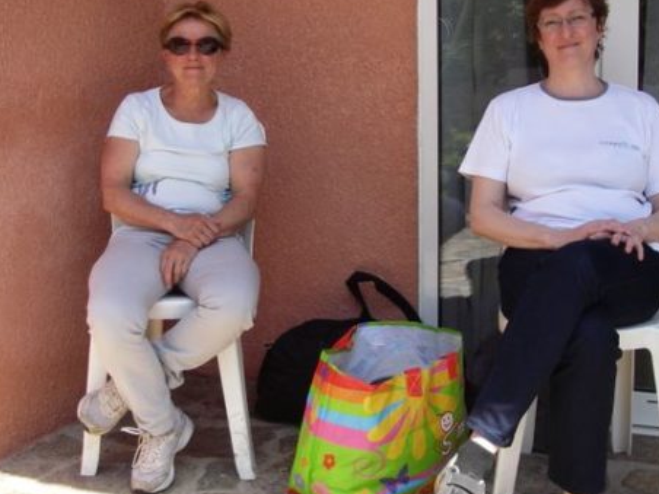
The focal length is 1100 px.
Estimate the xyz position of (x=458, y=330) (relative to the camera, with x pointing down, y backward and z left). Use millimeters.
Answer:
(293, -3874, -454)

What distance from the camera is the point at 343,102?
3862mm

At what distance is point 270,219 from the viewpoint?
4.05 m

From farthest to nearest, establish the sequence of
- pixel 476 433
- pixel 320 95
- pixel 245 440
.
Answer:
pixel 320 95 → pixel 245 440 → pixel 476 433

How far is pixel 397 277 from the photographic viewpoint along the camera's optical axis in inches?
153

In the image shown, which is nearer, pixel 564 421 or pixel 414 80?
pixel 564 421

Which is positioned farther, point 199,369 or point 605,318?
point 199,369

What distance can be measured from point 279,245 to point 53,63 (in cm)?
104

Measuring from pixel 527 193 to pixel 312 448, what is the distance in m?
0.92

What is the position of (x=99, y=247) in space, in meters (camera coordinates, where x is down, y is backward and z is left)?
(0.00, -3.84, 0.80)

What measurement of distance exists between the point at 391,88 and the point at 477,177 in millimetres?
782

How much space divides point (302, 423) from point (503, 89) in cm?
130

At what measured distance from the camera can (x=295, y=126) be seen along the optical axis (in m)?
3.95

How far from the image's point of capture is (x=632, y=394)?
3.37 metres

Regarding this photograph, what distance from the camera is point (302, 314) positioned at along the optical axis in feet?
13.4

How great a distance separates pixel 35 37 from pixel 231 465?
1.47 m

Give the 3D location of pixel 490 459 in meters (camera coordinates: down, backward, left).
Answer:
(0.51, -2.63, -0.39)

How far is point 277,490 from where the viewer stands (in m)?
3.22

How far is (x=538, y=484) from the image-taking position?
3192 mm

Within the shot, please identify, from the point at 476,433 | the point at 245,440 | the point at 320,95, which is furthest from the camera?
the point at 320,95

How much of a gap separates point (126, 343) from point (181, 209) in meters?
0.53

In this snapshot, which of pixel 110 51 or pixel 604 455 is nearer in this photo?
pixel 604 455

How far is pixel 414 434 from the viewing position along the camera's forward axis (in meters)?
2.99
